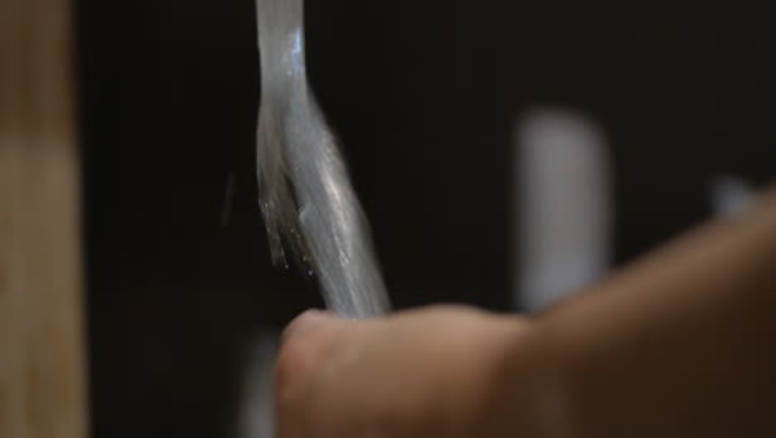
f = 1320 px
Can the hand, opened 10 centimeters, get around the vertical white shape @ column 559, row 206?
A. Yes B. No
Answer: A.
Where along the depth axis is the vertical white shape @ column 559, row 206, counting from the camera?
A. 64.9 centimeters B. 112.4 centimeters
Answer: B.
